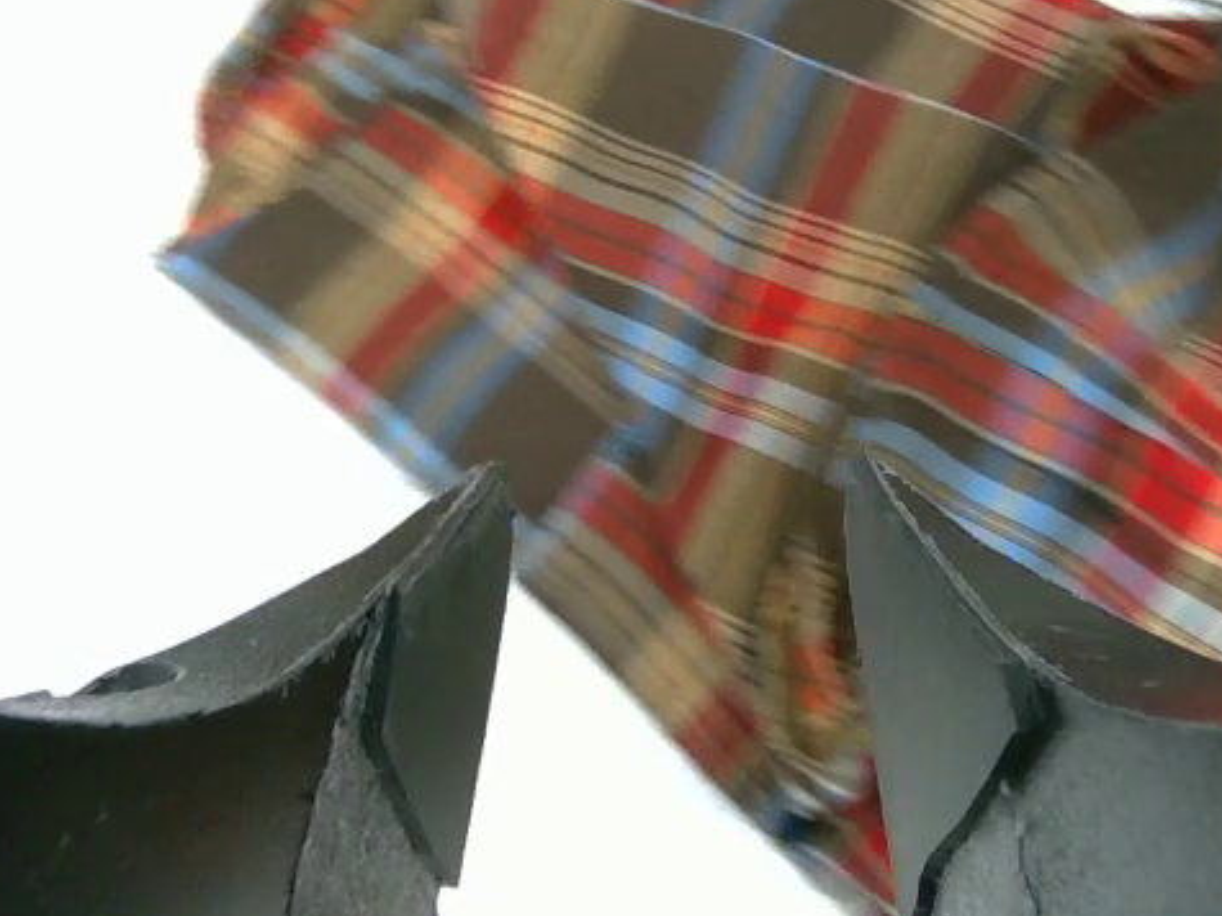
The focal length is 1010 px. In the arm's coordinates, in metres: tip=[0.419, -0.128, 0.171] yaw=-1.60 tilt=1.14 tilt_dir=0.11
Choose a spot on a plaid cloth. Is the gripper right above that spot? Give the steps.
Plaid cloth: at (652, 171)
Going straight down, the gripper lands at: (819, 541)
Offset right in the picture: about -0.046 m
Offset up in the picture: about 0.110 m
Picture right, in the arm's axes = (cos(yaw), sin(yaw)) = (cos(-1.60), sin(-1.60)) = (-0.029, -1.000)
Picture up, in the arm's axes = (-sin(yaw), cos(yaw)) = (1.000, -0.029)
Move = offset right * picture right + offset up * picture up = -0.046 * (-0.029, -1.000) + 0.110 * (1.000, -0.029) = (0.111, 0.043) m
New position = tip + move = (0.419, -0.128) + (0.111, 0.043) = (0.530, -0.085) m
Distance to move = sqrt(0.111^2 + 0.043^2) = 0.119 m
Lined up (within 0.02 m)? 0.119 >= 0.02, so no
